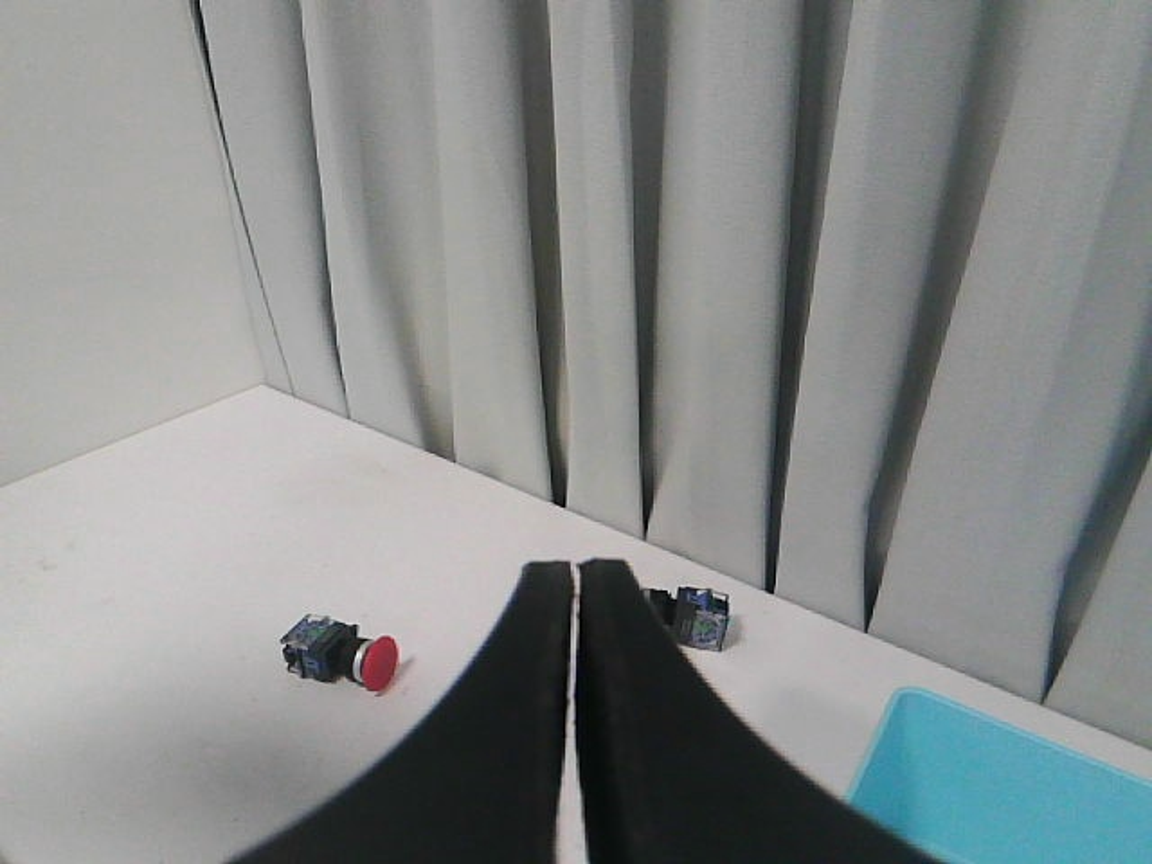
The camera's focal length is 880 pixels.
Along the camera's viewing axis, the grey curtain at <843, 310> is 571mm out.
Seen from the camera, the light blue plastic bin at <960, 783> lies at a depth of 505mm.
